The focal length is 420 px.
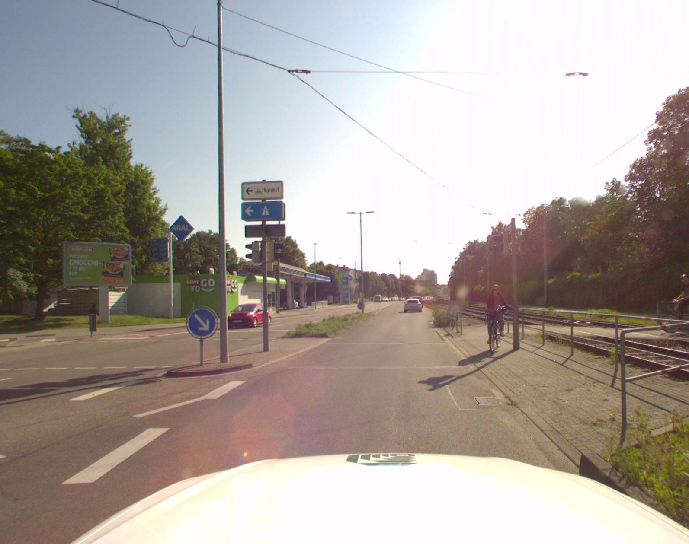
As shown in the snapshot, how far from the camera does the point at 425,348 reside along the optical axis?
12.1 metres

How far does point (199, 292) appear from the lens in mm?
36783

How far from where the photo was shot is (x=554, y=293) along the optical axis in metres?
42.1

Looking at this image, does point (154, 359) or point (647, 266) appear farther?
point (647, 266)

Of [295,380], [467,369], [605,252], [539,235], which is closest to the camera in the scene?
[295,380]

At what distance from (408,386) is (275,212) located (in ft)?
22.7

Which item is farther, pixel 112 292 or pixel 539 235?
pixel 539 235

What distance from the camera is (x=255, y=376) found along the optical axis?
8.19m

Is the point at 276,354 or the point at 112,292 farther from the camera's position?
the point at 112,292

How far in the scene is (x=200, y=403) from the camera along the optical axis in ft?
20.3

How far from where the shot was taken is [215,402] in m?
6.27

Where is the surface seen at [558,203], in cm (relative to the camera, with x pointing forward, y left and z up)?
(6200, -3264, 1022)

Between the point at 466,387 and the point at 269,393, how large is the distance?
10.6 feet

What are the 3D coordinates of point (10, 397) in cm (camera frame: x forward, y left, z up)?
(694, 523, -198)

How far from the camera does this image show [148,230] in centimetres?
4934

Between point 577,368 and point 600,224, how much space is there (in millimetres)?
40864

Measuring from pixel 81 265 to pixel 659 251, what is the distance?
36610mm

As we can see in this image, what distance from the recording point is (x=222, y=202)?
9.93 m

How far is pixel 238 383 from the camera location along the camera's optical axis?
7602 mm

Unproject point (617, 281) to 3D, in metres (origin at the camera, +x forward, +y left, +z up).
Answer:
(29.08, -19.95, -0.74)

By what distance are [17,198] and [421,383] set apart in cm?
2952

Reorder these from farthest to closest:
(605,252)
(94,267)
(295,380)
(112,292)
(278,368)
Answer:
(605,252) → (112,292) → (94,267) → (278,368) → (295,380)

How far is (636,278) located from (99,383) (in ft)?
100
